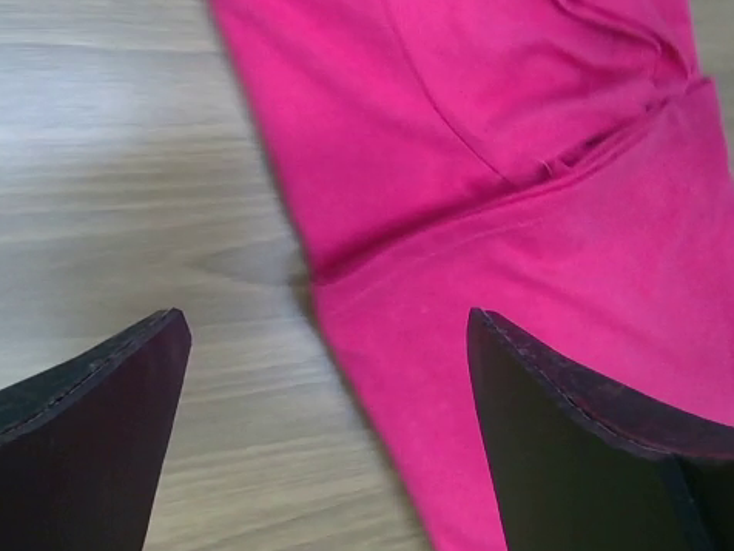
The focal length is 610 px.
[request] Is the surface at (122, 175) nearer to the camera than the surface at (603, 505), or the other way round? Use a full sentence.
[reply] Between the surface at (603, 505) and the surface at (122, 175), the one that comes first in depth is the surface at (603, 505).
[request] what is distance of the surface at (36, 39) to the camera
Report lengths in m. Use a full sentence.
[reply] The surface at (36, 39) lies at roughly 0.196 m from the camera.
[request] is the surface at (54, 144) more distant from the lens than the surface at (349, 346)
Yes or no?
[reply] no
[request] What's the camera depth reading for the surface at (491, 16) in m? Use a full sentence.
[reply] Along the camera's viewing axis, the surface at (491, 16) is 0.240 m out.
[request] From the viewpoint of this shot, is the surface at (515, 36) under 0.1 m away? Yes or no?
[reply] no
